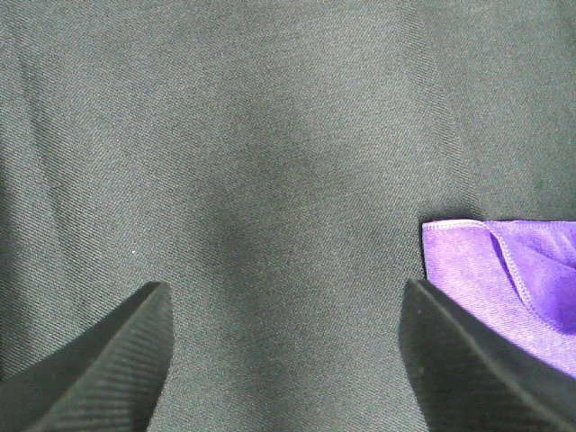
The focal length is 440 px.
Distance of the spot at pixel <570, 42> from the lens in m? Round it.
0.32
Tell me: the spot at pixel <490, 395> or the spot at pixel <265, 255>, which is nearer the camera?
spot at pixel <490, 395>
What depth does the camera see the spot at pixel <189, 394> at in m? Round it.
0.28
